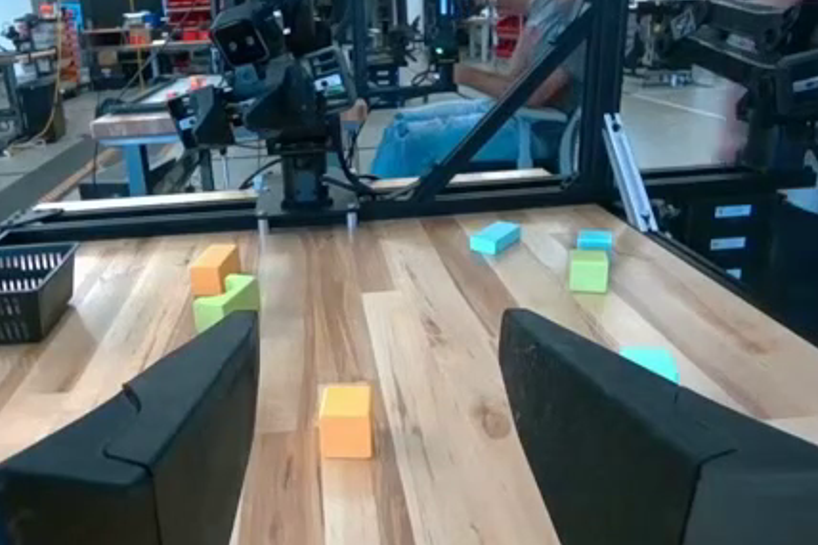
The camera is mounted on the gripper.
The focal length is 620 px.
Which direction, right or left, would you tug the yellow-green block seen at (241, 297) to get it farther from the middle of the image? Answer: left
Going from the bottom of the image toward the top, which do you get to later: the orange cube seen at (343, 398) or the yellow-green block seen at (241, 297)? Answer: the yellow-green block
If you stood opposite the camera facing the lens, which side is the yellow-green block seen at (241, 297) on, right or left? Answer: right
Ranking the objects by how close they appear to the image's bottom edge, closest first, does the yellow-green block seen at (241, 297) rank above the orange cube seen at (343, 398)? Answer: no
